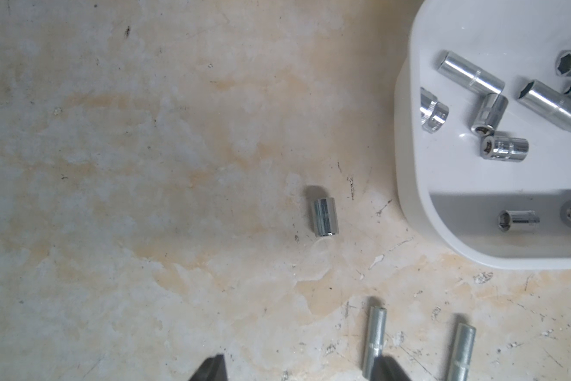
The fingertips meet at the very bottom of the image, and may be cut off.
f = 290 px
The lateral offset of the slim socket located at (457, 69) from the gripper fingertips is 12 cm right.
The lateral offset of the long socket located at (376, 323) from the gripper fingertips is 5 cm right.
